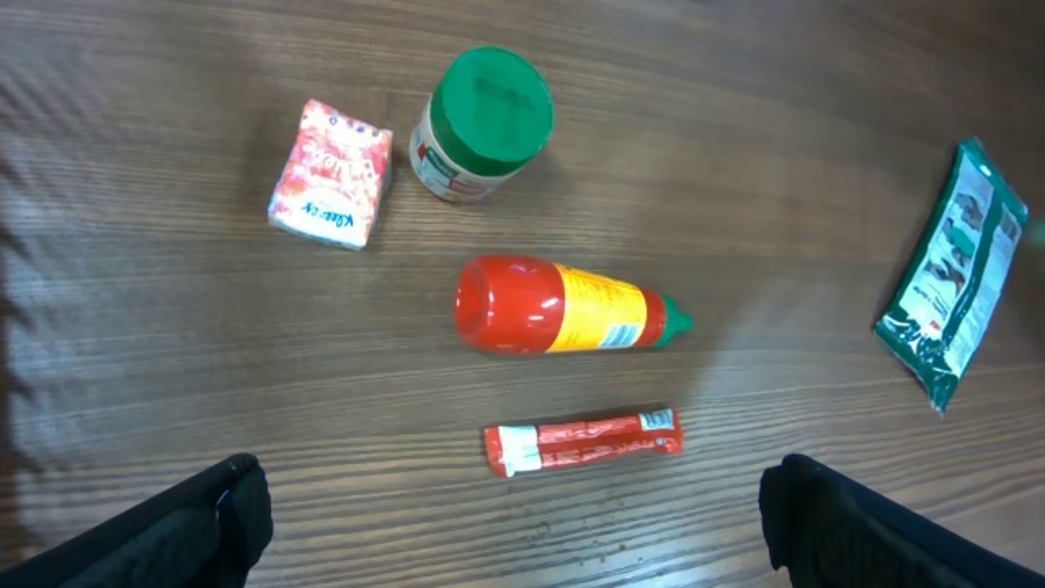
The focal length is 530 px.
**Question:** Of the green packet at (931, 327) or the sauce bottle at (539, 307), which would a left-moving sweep hit last?
**Answer:** the sauce bottle

**Question:** If the green packet at (931, 327) is struck on the side facing away from the sauce bottle at (539, 307), which way does it get knocked from the camera's view, left or right?
**Answer:** left

